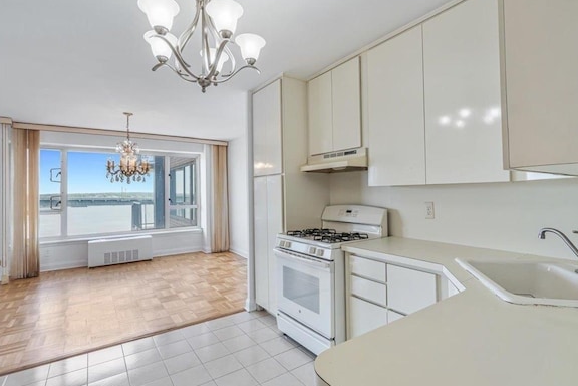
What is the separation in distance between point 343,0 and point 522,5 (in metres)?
1.07

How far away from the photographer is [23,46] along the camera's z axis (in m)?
2.21

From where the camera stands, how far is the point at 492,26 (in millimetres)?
1506

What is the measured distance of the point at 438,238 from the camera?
2096 mm

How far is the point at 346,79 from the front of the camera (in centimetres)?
242

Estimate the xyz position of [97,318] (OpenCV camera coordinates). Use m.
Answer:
(-1.94, 1.27, 3.00)

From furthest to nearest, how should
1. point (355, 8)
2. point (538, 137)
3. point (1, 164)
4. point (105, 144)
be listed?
1. point (105, 144)
2. point (1, 164)
3. point (355, 8)
4. point (538, 137)

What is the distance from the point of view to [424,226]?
2.18 m

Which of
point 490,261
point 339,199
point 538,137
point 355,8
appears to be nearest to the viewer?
point 538,137

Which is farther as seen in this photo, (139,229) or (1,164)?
(139,229)

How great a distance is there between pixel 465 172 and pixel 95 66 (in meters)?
3.06

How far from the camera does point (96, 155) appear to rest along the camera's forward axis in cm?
549

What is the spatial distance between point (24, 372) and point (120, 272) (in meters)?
2.70

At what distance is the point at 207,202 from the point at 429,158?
507cm

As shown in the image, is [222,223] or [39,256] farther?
[222,223]

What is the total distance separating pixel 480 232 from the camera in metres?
1.87

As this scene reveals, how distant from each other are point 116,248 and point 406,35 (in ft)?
17.9

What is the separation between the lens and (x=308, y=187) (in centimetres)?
283

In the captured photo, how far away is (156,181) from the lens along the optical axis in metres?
6.05

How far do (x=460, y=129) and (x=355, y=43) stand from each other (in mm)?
1062

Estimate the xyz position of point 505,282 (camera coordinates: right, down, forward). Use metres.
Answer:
(1.09, 0.45, 1.41)

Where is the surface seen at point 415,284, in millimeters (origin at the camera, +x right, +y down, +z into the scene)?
(726, 522, 1620)

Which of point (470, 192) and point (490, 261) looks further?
point (470, 192)
